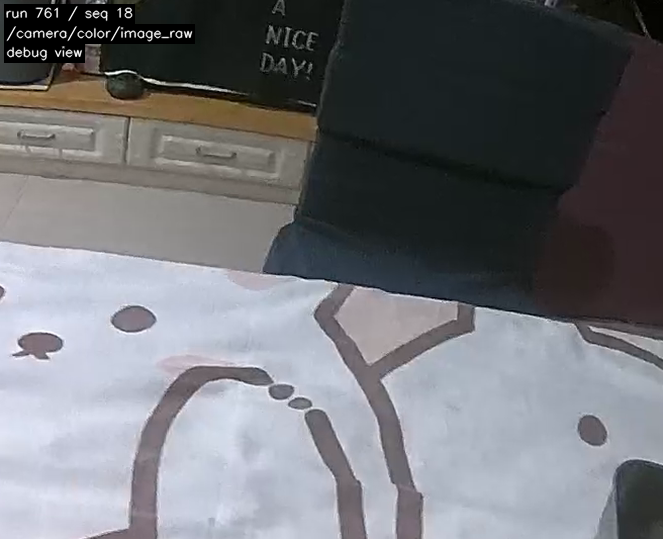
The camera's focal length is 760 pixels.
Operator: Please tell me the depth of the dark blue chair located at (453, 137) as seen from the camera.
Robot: The range from the camera to the dark blue chair located at (453, 137) is 41.5 inches.
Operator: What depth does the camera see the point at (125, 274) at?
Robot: The camera depth at the point at (125, 274) is 17.0 inches.
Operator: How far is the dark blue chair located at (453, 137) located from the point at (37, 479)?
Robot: As the crow flies, the dark blue chair located at (453, 137) to the point at (37, 479) is 33.8 inches.
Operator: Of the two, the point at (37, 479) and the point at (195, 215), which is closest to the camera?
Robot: Between the point at (37, 479) and the point at (195, 215), the one that comes first in depth is the point at (37, 479).
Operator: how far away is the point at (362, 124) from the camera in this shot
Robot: The point at (362, 124) sits 41.5 inches from the camera.
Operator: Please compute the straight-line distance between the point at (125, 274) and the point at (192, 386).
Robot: The direct distance between the point at (125, 274) and the point at (192, 386) works out to 4.0 inches.
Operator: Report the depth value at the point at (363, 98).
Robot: The point at (363, 98) lies at roughly 40.6 inches from the camera.
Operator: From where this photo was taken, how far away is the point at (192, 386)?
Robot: The distance between the lens and the point at (192, 386) is 14.4 inches.
